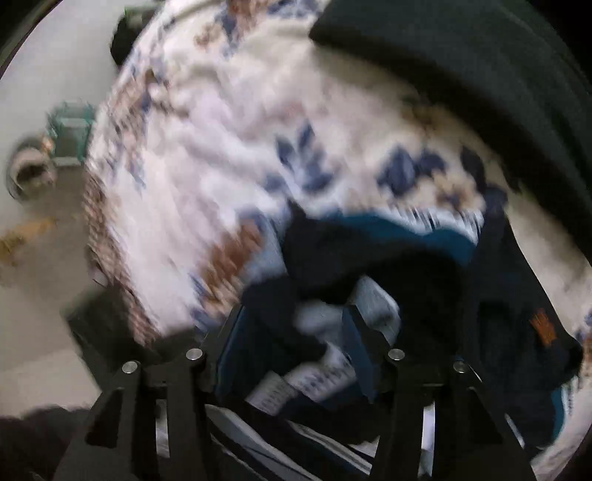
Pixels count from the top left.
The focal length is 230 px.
depth from camera for the point at (146,254)
No need to be exact.

roughly 33cm

does the point at (249,192) sit further than 40cm away from the lens

nope

What's the spatial distance between the point at (200,246) and the point at (151,175)? No need to be exact.

roughly 16cm

How far is the point at (249,192) to the point at (213,155)? No need to be exact.

roughly 7cm

The point at (157,189) from the point at (166,391), distance? No need to be exact.

roughly 32cm

How far off is the point at (151,175) from whoever took this picture? No need to be exact.

roughly 29cm

Guess how far the point at (157,189) is from the lens. No need to be exact.

roughly 29cm

does the point at (200,246) sit closer to the lens than the point at (166,391) does

nope

